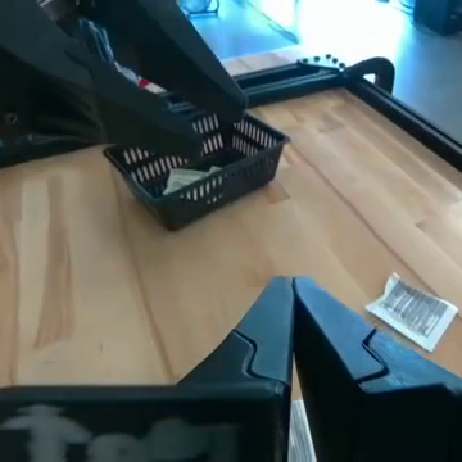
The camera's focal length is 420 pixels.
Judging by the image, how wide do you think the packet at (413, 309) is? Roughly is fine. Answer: Just about 5 centimeters.
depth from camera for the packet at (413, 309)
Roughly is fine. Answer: About 32 centimeters from the camera.
